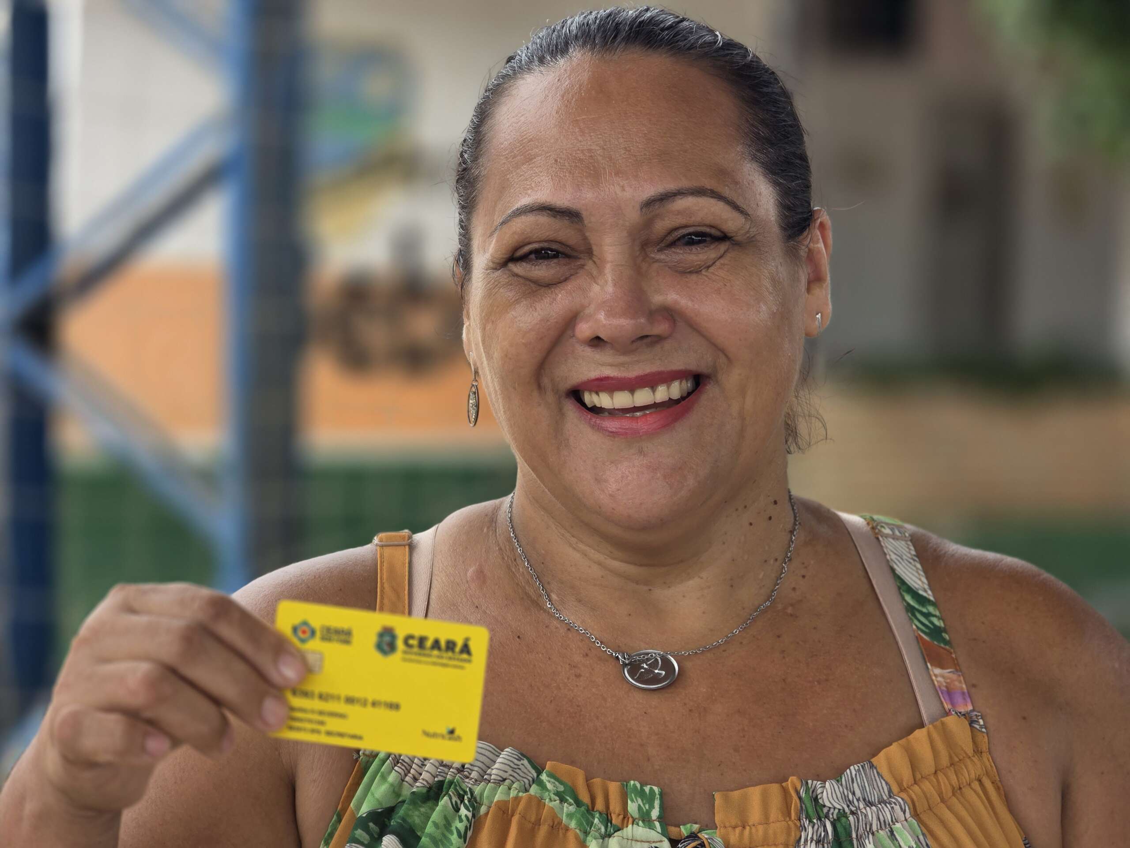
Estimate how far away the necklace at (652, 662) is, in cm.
164.0
